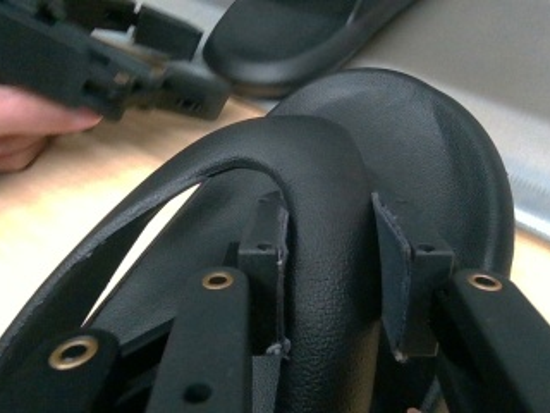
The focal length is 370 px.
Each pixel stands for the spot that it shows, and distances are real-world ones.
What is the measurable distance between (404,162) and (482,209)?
37 mm

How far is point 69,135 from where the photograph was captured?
24.0cm

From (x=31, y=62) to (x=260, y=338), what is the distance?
5.98 inches

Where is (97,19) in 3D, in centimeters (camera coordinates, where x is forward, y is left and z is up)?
(21.1, 9.9, 10.4)

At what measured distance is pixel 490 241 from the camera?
5.11 inches

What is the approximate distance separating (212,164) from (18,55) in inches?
4.31

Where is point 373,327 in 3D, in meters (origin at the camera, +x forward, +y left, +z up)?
(0.088, -0.024, -0.029)

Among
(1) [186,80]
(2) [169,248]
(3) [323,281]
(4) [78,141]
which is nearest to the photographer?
(3) [323,281]

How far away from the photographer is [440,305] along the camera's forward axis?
0.229 feet

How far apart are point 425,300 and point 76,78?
162 mm

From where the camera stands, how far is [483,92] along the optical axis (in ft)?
0.75

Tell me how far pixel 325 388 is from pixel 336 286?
0.02 meters

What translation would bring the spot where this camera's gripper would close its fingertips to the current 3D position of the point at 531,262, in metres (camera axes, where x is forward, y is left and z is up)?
(0.053, -0.104, -0.017)

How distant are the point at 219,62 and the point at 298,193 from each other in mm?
147

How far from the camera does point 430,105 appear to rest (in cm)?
16.9

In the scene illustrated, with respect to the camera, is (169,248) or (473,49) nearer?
(169,248)

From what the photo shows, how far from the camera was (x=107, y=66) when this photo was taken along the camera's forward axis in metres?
0.16

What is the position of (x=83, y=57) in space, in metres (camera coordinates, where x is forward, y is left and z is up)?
(0.157, 0.079, 0.062)

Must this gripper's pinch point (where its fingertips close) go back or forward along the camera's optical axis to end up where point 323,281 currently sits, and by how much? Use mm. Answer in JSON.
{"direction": "back", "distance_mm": 25}

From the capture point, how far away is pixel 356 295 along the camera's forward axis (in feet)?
0.29

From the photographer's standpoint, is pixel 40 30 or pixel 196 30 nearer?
pixel 40 30

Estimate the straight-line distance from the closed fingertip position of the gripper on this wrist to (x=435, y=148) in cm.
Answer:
8.3

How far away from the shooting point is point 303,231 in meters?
0.09

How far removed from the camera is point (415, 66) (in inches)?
9.81

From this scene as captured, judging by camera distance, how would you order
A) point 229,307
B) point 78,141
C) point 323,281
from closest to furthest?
1. point 229,307
2. point 323,281
3. point 78,141

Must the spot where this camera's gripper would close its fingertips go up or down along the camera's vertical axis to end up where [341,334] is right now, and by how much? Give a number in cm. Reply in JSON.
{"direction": "down", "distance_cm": 2.0}

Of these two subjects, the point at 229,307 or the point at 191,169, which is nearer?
the point at 229,307
